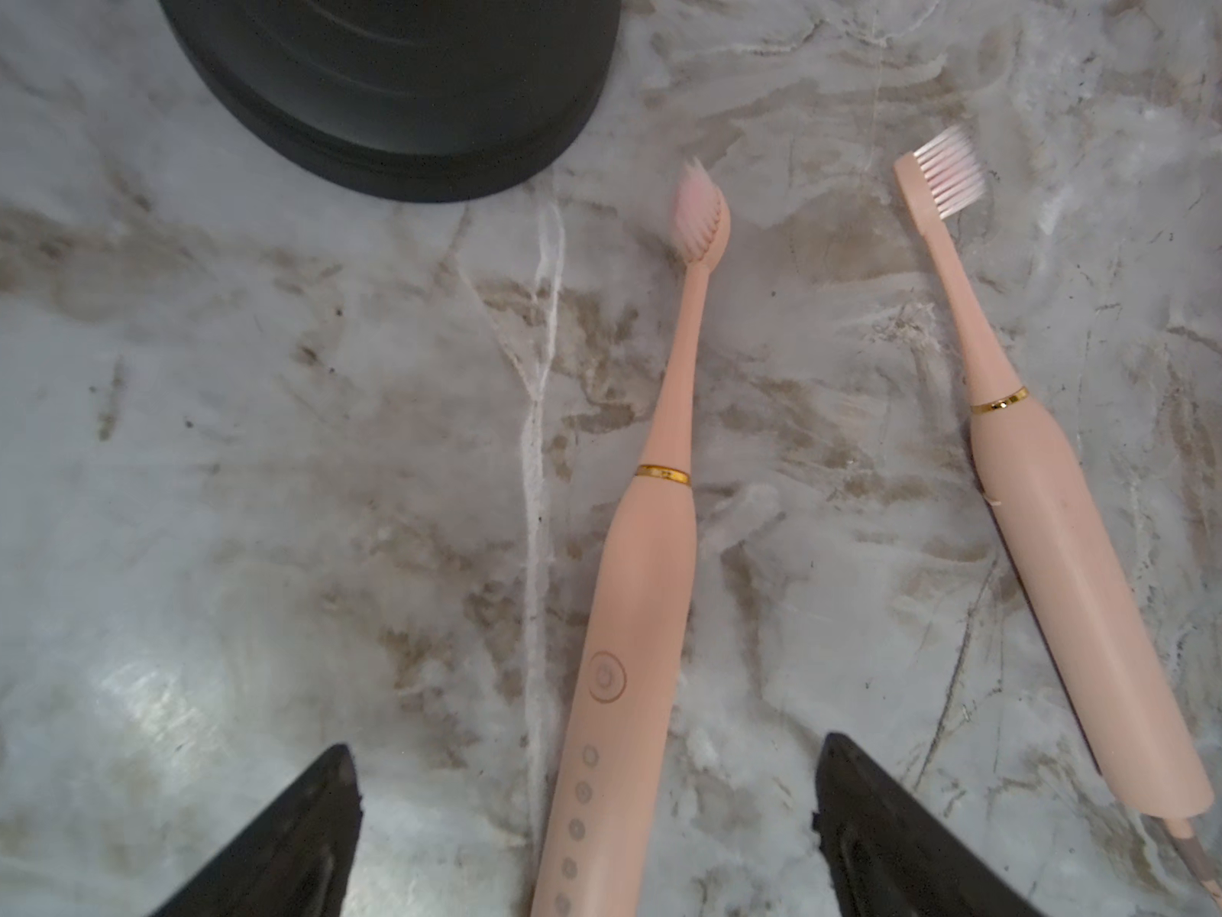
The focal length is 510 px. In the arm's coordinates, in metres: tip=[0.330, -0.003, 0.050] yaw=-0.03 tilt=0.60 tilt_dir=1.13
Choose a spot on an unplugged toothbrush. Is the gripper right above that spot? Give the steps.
Unplugged toothbrush: pixel (600, 819)
Going straight down, the gripper lands at: (538, 693)
Gap right in the image ≈ 0.011 m
Gap up in the image ≈ -0.021 m
Image right, in the arm's axes = (cos(yaw), sin(yaw)) = (cos(-0.03), sin(-0.03)) = (1.000, -0.030)
Image up, in the arm's axes = (-sin(yaw), cos(yaw)) = (0.030, 1.000)
Move = gap right · image right + gap up · image up = 0.011 · (1.000, -0.030) + (-0.021) · (0.030, 1.000) = (0.010, -0.021) m
New position = tip + move = (0.330, -0.003) + (0.010, -0.021) = (0.340, -0.024) m
Length of the move = √(0.010² + (-0.021)²) = 0.023 m
Lined up (within 0.02 m)? 0.023 ≥ 0.02, so no
